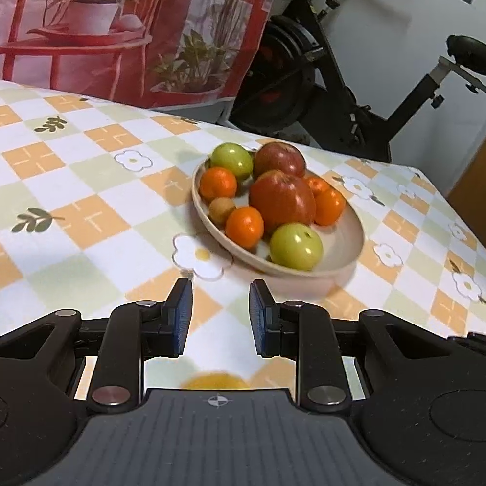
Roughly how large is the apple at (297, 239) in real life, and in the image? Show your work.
Physical size ≈ 4.1 cm
Edges: (292, 268), (301, 223)
Apparent size = √((301 − 292)² + (268 − 223)²) = 46 px
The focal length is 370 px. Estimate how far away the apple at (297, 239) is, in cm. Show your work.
Distance = focal length × physical size ÷ apparent size = 370 × 4.1 ÷ 46 = 33.0 cm
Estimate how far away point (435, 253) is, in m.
0.441
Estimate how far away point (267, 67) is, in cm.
139.8
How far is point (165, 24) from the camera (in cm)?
95.9
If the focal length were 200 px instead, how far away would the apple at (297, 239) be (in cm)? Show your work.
Distance = focal length × physical size ÷ apparent size = 200 × 4.1 ÷ 46 = 17.8 cm
